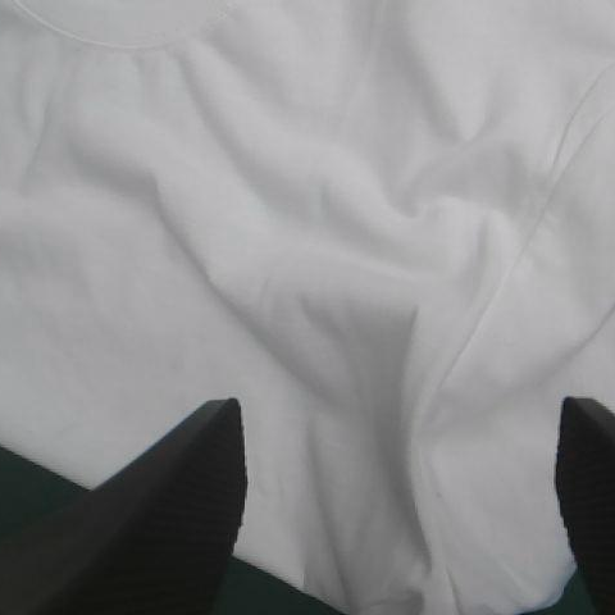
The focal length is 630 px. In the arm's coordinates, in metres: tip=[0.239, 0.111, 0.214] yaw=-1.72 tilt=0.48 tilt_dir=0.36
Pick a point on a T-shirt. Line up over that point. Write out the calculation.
T-shirt: pixel (372, 221)
Spot straight below the gripper: (473, 378)
Offset right in the picture ≈ -0.043 m
Offset up in the picture ≈ 0.063 m
Picture right, in the arm's axes = (cos(yaw), sin(yaw)) = (cos(-1.72), sin(-1.72)) = (-0.149, -0.989)
Picture up, in the arm's axes = (-sin(yaw), cos(yaw)) = (0.989, -0.149)
Move = offset right * picture right + offset up * picture up = -0.043 * (-0.149, -0.989) + 0.063 * (0.989, -0.149) = (0.069, 0.033) m
Goal = tip + move = (0.239, 0.111) + (0.069, 0.033) = (0.308, 0.144) m
Distance to move = sqrt(0.069^2 + 0.033^2) = 0.076 m
Lined up before moving (within 0.02 m)? 0.076 >= 0.02, so no
